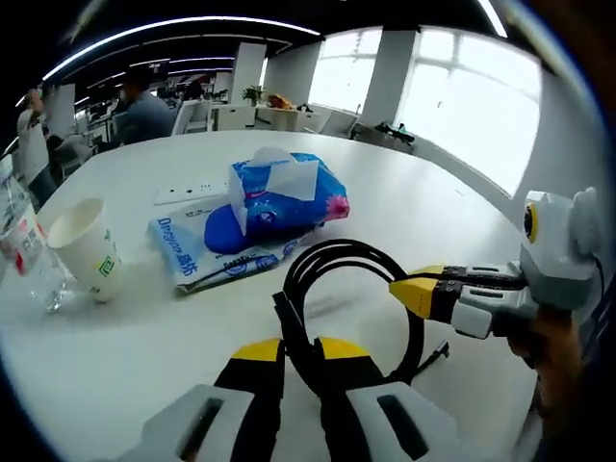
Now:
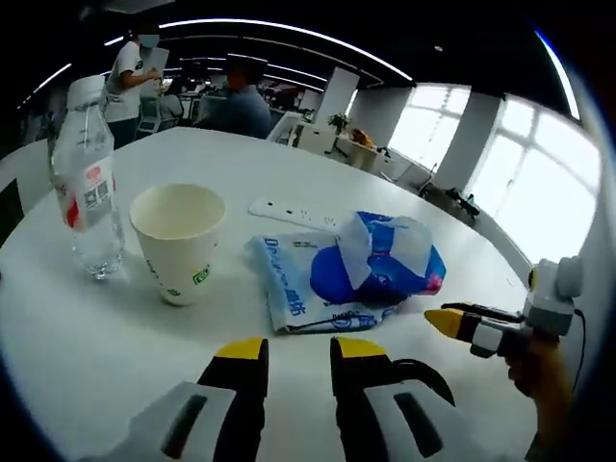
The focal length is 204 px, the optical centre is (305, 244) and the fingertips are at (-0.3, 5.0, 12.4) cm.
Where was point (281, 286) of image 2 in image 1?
[173, 254]
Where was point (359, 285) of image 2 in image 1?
[245, 229]
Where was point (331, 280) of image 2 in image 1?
[224, 235]
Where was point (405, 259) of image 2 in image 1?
[286, 189]
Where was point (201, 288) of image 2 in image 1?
[116, 279]
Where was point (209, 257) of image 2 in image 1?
[106, 249]
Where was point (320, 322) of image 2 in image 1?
[212, 275]
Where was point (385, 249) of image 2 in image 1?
[260, 188]
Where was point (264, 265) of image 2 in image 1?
[159, 242]
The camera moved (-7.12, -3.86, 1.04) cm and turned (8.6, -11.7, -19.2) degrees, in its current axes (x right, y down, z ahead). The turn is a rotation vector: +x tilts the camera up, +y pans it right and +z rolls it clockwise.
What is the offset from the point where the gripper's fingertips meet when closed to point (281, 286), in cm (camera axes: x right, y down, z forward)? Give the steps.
Same point in image 1: (173, 254)
Lens distortion: too large to triangulate
Depth ≈ 18.0 cm
Right of the camera = (x - centre x) · depth / focal length = (281 - 305) · 18.0 / 204 = -2.1 cm
Down from the camera = (y - centre y) · depth / focal length = (286 - 244) · 18.0 / 204 = 3.7 cm
Offset = (right, down, depth) - fingertips = (-2.1, 3.7, 18.0) - (-0.3, 5.0, 12.4) = (-1.8, -1.3, 5.6) cm
Would closing now pinch that exact spot? no
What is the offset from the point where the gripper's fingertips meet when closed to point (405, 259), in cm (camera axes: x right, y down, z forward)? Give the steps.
Same point in image 1: (286, 189)
Lens distortion: too large to triangulate
Depth ≈ 19.9 cm
Right of the camera ≈ 10.7 cm
Down from the camera ≈ 1.6 cm
Offset = (right, down, depth) - fingertips = (10.7, 1.6, 19.9) - (-0.3, 5.0, 12.4) = (11.0, -3.4, 7.5) cm
Would closing now pinch that exact spot? no
